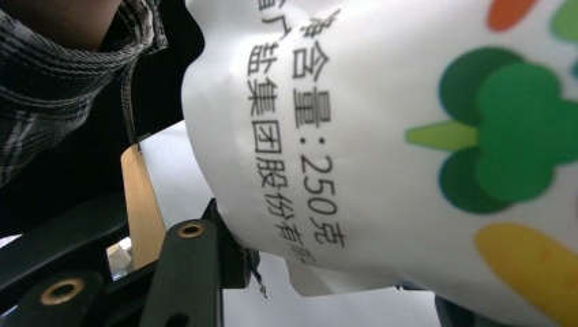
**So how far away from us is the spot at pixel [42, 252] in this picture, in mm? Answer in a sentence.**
Looking through the camera, the spot at pixel [42, 252] is about 328 millimeters away.

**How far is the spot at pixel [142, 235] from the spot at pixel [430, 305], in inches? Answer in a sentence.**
The distance separating the spot at pixel [142, 235] and the spot at pixel [430, 305] is roughly 9.7 inches.

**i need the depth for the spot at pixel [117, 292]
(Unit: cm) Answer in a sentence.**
From the lens, the spot at pixel [117, 292] is about 7.0 centimeters away.

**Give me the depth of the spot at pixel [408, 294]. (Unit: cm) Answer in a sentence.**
Looking through the camera, the spot at pixel [408, 294] is about 16.1 centimeters away.

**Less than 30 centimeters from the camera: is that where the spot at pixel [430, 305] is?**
Yes.

